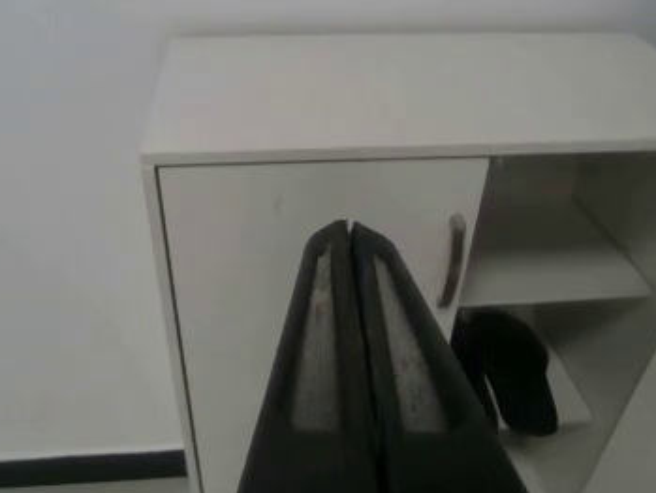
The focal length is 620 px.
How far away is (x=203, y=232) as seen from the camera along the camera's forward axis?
0.398 meters

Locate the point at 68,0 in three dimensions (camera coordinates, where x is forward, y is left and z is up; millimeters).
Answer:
(547, 230, 218)

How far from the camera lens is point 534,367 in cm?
74.0

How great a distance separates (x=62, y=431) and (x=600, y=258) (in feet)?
2.388

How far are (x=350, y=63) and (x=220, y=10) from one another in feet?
0.477

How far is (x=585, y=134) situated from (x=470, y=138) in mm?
79

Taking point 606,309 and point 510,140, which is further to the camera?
point 606,309

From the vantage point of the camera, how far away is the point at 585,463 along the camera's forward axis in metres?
0.716

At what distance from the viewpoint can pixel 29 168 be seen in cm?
62.7

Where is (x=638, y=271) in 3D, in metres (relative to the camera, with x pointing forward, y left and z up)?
(0.619, -0.303, -0.025)

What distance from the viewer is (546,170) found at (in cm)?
72.2

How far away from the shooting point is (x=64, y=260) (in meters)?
0.693

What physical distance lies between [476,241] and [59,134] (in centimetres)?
43.1

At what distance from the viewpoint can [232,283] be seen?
0.426 meters

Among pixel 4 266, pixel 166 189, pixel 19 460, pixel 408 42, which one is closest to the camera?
pixel 166 189

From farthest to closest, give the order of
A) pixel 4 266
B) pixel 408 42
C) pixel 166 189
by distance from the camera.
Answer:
pixel 4 266 → pixel 408 42 → pixel 166 189

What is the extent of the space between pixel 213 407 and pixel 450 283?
0.698 ft

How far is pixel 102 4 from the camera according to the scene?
0.553 m

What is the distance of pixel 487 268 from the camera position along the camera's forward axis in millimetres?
593

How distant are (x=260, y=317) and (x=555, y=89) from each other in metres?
0.284

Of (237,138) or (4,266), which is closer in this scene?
(237,138)

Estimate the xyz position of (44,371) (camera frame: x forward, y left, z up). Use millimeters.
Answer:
(783, 369, -162)

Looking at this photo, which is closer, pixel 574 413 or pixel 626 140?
pixel 626 140
